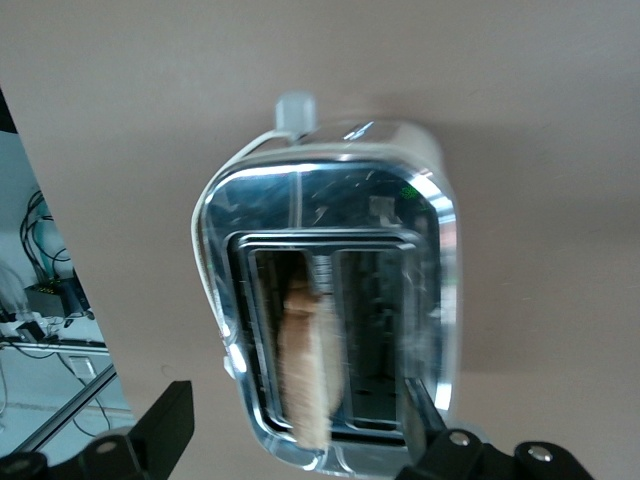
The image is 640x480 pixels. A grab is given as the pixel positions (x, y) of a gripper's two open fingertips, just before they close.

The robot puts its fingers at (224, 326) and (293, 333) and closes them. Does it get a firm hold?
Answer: No

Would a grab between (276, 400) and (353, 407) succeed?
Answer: Yes

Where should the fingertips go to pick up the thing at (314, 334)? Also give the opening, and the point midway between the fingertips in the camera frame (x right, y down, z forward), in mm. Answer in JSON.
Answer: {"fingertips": [[278, 371], [347, 377]], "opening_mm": 46, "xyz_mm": [-7, 84, 251]}

